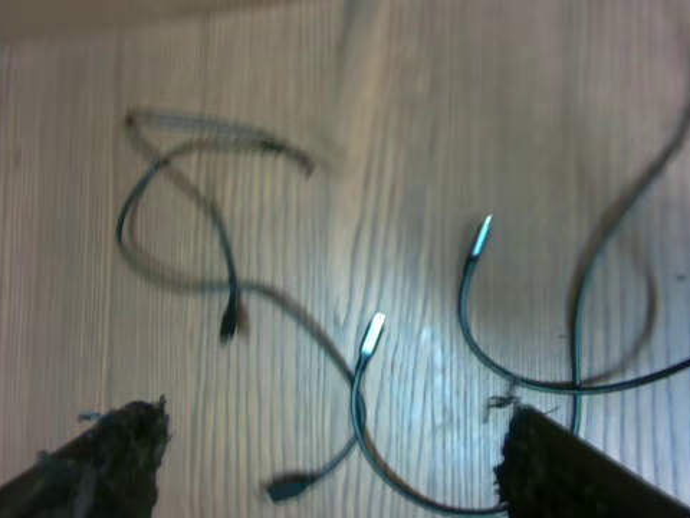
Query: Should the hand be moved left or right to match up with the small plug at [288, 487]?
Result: left
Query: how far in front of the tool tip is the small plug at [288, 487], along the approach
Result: around 0.176m
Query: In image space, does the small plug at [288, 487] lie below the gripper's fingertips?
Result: yes
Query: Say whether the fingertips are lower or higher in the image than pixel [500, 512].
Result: higher
